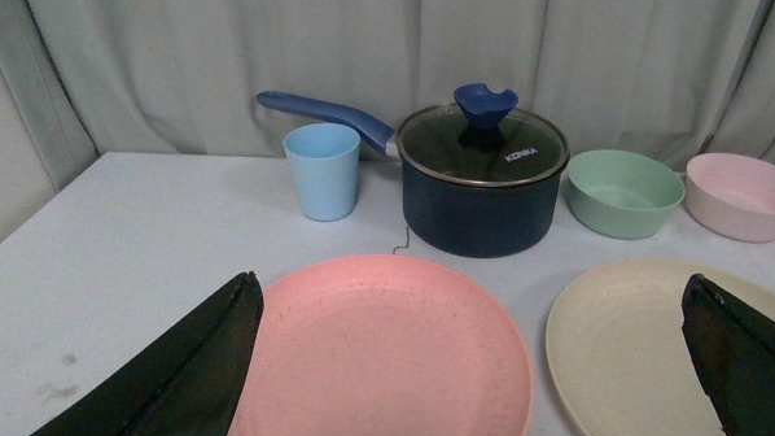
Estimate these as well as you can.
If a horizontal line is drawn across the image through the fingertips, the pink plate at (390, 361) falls below it.
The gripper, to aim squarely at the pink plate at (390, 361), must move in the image down.
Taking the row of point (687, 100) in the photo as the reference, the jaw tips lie below it.
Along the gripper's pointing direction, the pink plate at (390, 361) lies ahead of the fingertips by 19.2 cm.
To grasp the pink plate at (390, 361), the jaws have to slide left.
